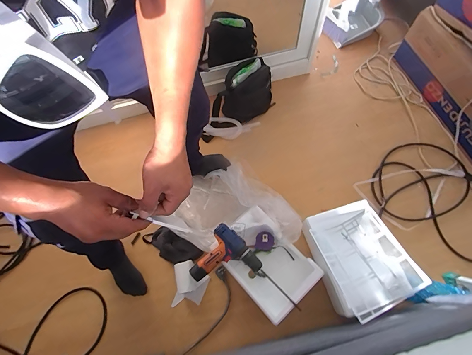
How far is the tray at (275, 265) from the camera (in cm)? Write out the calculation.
Opposite edges: (233, 225), (303, 297)
Physical size ≈ 36.0 cm
Size in pixels = √((303 − 233)² + (297 − 225)²) = 100 px
Focal length ≈ 270 px
Distance = focal length × physical size ÷ size in pixels = 270 × 36.0 ÷ 100 = 97.2 cm
